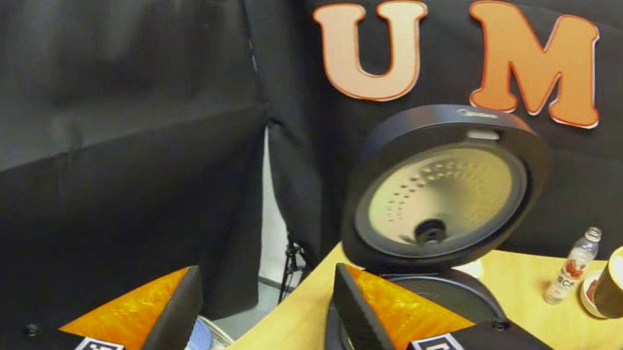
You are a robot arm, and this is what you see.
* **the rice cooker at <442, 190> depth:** 30.3 centimetres.
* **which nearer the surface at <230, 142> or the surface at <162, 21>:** The surface at <162, 21>.
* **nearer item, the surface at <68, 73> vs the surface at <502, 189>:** The surface at <502, 189>.
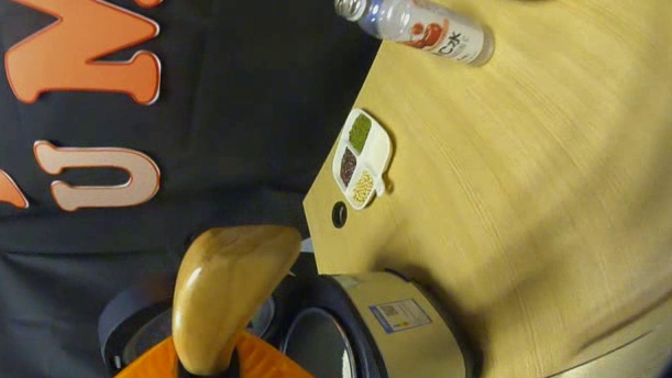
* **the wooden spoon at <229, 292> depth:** 9.1 centimetres.
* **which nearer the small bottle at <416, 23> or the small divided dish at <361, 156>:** The small bottle.
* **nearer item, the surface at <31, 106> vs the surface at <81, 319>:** The surface at <31, 106>.
